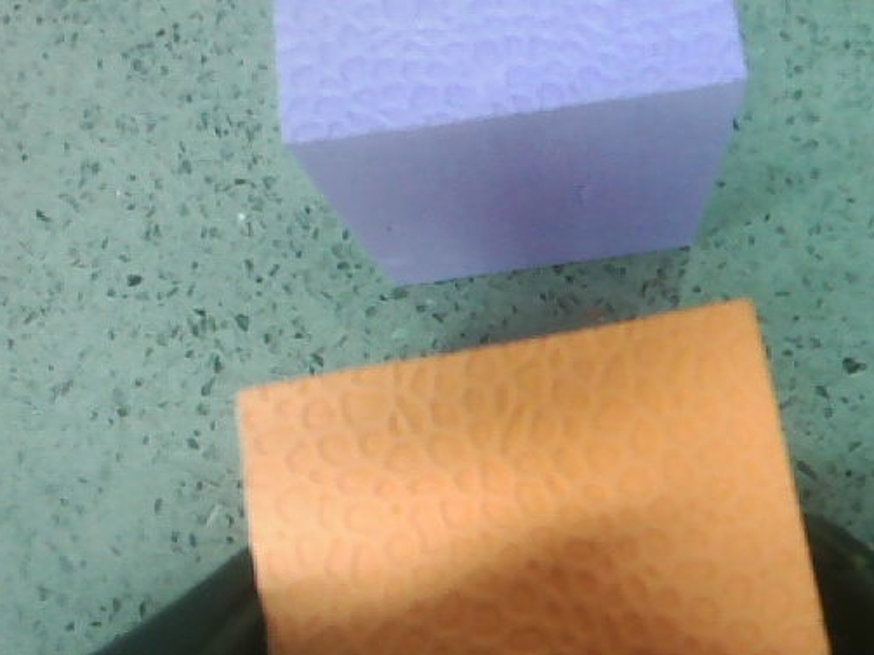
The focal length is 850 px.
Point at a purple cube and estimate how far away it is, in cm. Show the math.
Location: (497, 134)
Opposite edges: (285, 141), (728, 141)
Size in the image = 728 - 285 = 443 px
True size ≈ 6.1 cm
Depth = focal length * true size / size in the image = 850 * 6.1 / 443 = 11.7 cm
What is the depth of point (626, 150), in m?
0.122
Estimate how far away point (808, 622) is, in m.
0.089
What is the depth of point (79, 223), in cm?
17.9
